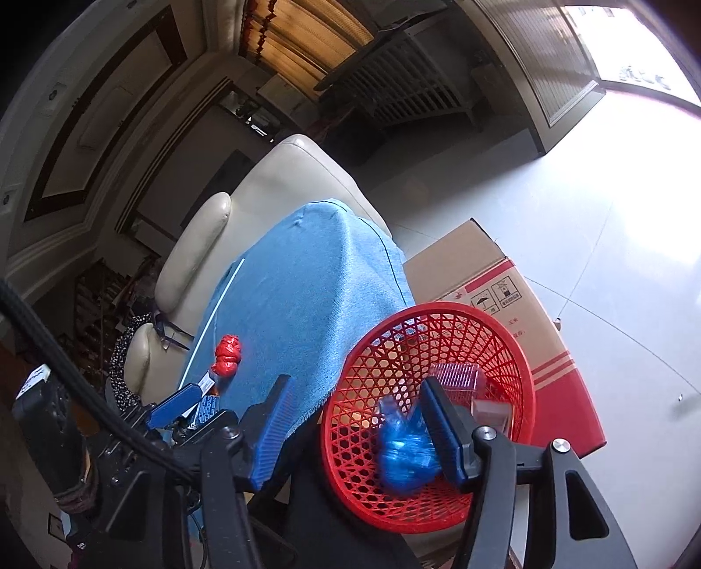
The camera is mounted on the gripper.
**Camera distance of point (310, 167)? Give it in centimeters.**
85.9 centimeters

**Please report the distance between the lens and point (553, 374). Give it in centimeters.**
25.8 centimeters

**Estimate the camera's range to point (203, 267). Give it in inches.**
35.1 inches

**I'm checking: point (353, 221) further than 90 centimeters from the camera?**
no

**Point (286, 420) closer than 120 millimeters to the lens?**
yes

